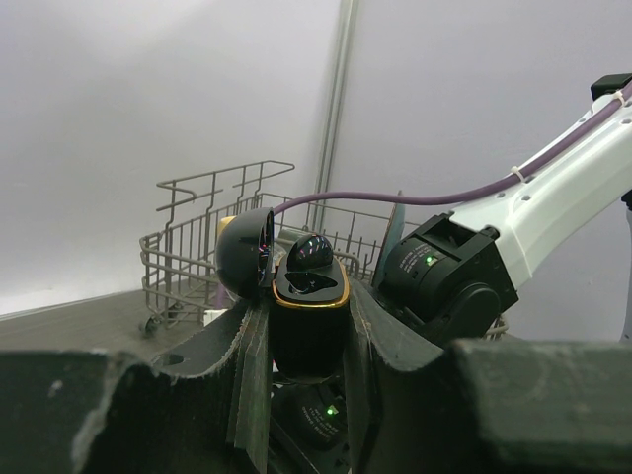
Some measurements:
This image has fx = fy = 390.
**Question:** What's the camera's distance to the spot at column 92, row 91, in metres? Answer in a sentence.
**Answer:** The spot at column 92, row 91 lies at roughly 0.608 metres from the camera.

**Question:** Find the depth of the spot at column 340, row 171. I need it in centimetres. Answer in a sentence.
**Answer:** The spot at column 340, row 171 lies at roughly 104.4 centimetres from the camera.

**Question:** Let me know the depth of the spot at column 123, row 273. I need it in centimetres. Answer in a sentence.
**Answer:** From where the picture was taken, the spot at column 123, row 273 is about 73.7 centimetres away.

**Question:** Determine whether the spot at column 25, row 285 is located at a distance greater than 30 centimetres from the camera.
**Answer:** Yes

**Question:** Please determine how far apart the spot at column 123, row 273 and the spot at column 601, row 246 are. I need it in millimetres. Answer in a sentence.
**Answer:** In the real scene, the spot at column 123, row 273 and the spot at column 601, row 246 are separated by 888 millimetres, point to point.

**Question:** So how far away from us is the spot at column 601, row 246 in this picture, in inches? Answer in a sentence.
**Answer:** The spot at column 601, row 246 is at a depth of 27.4 inches.

